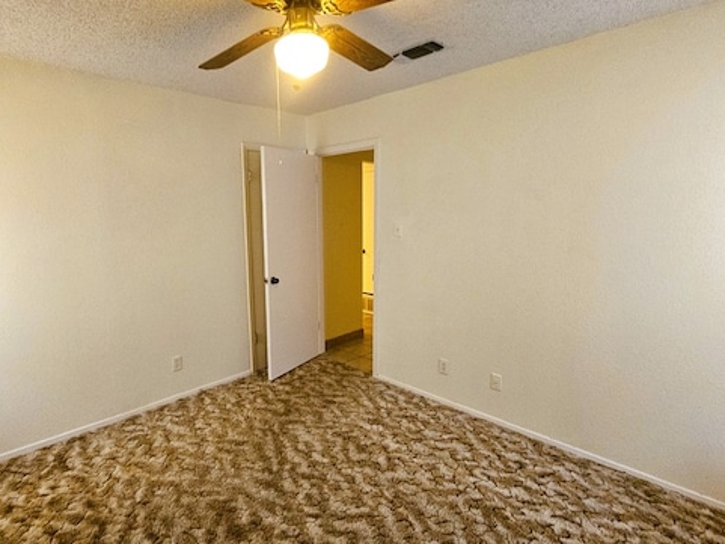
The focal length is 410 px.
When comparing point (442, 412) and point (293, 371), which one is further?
point (293, 371)

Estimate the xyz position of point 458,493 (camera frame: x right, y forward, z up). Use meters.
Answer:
(0.49, 2.21, -1.15)

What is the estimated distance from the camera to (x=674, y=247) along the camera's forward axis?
2.23 meters

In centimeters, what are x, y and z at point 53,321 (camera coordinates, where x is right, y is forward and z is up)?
(-197, 244, -32)

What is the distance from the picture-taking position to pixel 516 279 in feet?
9.12

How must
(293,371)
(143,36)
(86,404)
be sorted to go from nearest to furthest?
(143,36) < (86,404) < (293,371)

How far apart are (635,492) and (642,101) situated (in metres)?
2.00

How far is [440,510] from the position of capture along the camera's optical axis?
208 cm

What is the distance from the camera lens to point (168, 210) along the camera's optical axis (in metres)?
2.95

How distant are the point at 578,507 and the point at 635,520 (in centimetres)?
23

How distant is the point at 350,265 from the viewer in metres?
4.81

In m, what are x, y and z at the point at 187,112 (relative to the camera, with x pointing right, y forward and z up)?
(-1.33, 3.01, 1.21)

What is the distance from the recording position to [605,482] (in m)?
2.36

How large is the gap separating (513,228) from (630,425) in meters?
1.28

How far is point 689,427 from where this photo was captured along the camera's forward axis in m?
2.27

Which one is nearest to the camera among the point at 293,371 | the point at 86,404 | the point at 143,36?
the point at 143,36

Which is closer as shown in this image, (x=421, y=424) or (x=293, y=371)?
(x=421, y=424)

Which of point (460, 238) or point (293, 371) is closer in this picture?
point (460, 238)

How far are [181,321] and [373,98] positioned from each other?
2348 mm

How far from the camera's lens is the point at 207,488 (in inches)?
84.0

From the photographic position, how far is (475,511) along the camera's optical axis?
209cm

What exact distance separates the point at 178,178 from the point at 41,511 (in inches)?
86.8

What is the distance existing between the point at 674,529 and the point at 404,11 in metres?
2.68
